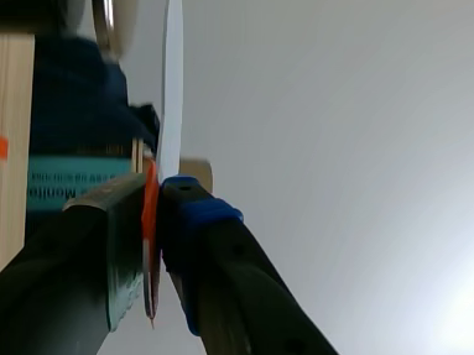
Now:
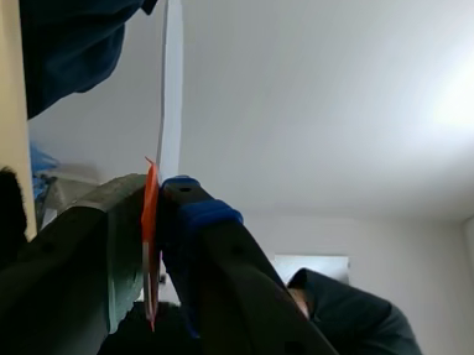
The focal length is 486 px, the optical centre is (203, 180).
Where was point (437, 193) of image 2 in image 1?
out of view
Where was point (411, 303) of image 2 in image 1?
out of view
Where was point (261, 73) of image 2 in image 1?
hidden
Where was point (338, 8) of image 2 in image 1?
[330, 242]
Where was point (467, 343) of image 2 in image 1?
out of view
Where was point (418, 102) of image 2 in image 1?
[423, 326]
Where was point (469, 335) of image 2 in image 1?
out of view
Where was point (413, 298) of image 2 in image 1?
out of view
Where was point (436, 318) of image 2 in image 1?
out of view
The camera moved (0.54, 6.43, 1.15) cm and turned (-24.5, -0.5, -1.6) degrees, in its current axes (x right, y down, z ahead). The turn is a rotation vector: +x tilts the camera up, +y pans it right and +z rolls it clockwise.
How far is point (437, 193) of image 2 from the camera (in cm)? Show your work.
In image 1: out of view, so can't triangulate
Depth ~ 211.8 cm
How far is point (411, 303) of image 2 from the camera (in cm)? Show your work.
In image 1: out of view, so can't triangulate
Depth ~ 232.3 cm
